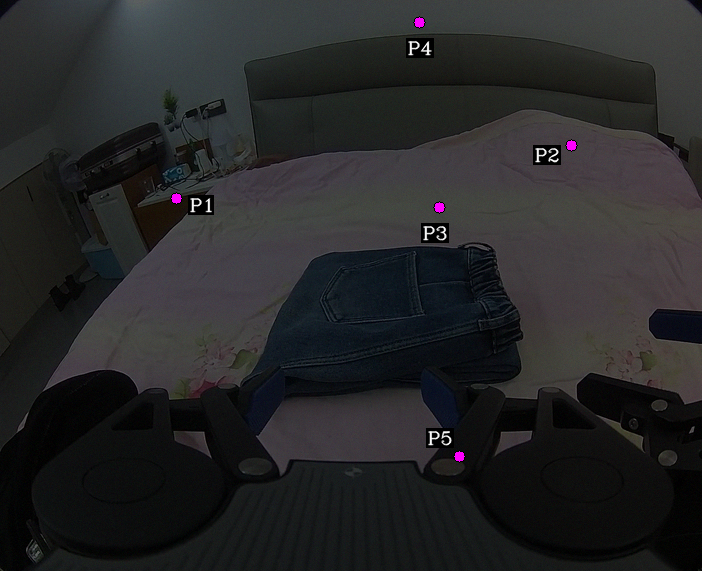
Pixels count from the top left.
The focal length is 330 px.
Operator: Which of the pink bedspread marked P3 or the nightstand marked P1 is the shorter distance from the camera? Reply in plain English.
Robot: From the camera's viewpoint, the closer of the pink bedspread marked P3 and the nightstand marked P1 is the pink bedspread.
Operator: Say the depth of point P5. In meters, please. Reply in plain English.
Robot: The camera is separated from point P5 by 0.064 meters.
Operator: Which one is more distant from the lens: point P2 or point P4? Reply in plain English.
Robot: Comparing point P2 with point P4, the object at greater depth is point P4.
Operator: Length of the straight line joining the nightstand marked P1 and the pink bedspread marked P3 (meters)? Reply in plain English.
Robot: distance from the nightstand marked P1 to the pink bedspread marked P3 is roughly 1.216 meters
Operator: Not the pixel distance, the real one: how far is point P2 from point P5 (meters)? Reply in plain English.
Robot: A straight line from point P2 to point P5 would be 1.140 meters long.
